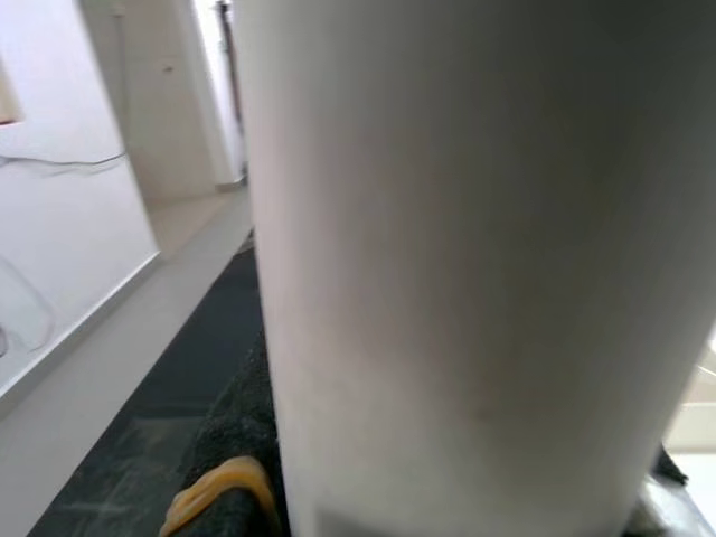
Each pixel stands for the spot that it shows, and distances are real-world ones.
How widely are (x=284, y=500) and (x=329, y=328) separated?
31mm

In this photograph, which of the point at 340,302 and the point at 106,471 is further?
the point at 106,471

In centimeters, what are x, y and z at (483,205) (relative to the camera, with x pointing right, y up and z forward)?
(1.1, 0.5, 4.0)

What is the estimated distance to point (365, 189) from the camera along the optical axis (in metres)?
0.04

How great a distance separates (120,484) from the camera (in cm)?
29.3

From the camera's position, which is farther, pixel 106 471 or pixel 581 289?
pixel 106 471

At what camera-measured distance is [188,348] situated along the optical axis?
16.93 inches

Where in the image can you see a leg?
[448,270]

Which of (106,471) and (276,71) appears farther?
(106,471)

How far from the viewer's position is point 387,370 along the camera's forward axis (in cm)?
4.9

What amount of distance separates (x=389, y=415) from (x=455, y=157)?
2.9 cm

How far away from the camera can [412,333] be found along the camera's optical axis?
0.152 feet

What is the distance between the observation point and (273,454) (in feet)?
0.21

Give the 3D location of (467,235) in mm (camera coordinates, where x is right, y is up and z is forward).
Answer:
(10, 3, 41)

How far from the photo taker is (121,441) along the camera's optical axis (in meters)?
0.33

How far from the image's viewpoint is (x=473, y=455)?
52 mm

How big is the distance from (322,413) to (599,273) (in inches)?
1.35
